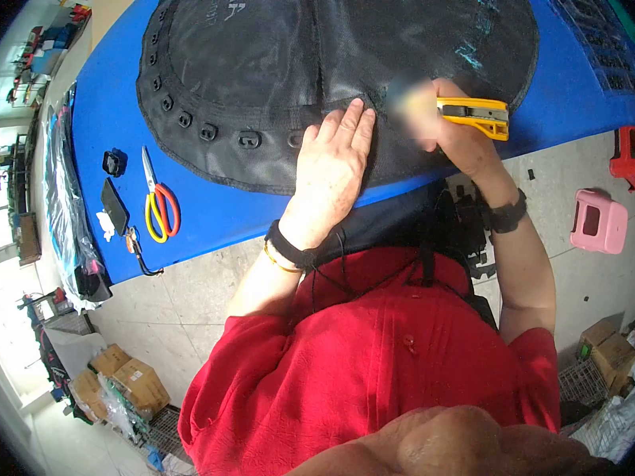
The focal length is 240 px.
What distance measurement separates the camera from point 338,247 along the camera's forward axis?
1.360ft

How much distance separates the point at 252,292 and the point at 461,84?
1.385 feet

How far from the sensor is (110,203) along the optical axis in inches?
19.34

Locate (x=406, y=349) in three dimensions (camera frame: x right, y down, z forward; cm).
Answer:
(8.2, 10.5, 20.0)

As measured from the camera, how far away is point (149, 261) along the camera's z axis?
0.478 m

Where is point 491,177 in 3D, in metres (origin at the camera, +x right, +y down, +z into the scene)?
(0.196, -0.068, 0.218)

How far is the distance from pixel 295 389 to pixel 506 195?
0.990 ft

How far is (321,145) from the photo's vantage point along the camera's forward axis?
26.3 centimetres

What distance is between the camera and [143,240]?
46.9 cm

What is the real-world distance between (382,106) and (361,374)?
316 millimetres

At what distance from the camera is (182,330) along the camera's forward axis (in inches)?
64.10

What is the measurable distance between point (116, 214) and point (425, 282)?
729 millimetres

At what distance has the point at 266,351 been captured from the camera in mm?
250

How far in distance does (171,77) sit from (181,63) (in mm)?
35

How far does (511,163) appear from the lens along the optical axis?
806 mm

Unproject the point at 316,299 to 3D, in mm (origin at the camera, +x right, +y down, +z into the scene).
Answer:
(-2, 96, 376)

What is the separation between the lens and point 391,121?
28.7cm
